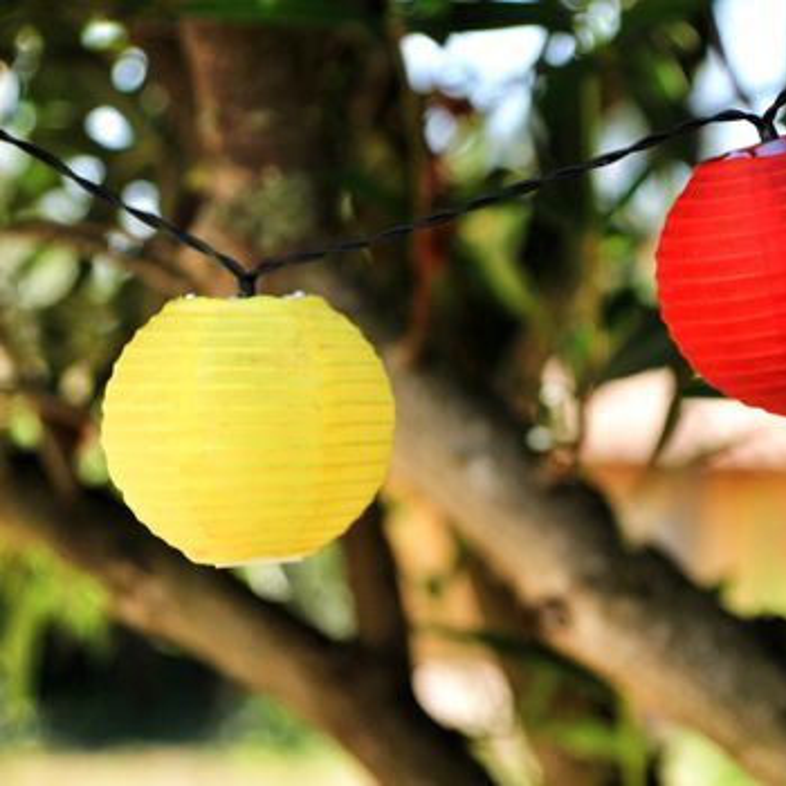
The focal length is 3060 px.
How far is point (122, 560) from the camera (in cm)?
126.6
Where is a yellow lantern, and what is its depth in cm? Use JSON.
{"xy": [248, 425], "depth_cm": 82.0}
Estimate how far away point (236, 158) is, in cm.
117.2
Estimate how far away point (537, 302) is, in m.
1.332
